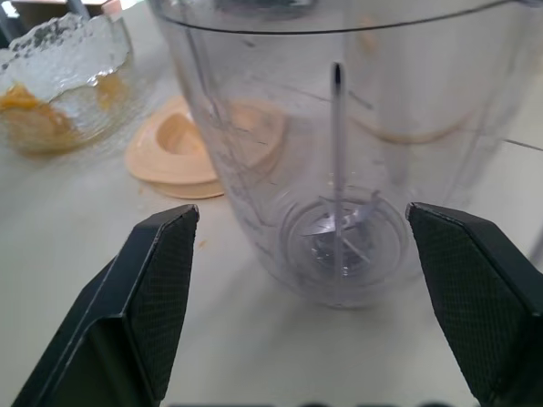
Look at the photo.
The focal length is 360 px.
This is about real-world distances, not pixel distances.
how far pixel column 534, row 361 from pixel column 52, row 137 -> Around 15.0 in.
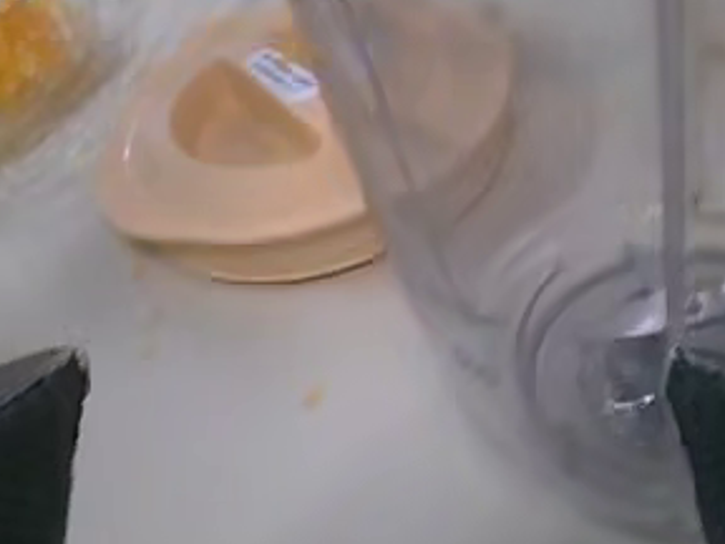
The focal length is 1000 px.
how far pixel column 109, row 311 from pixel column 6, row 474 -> Around 9.3 in.
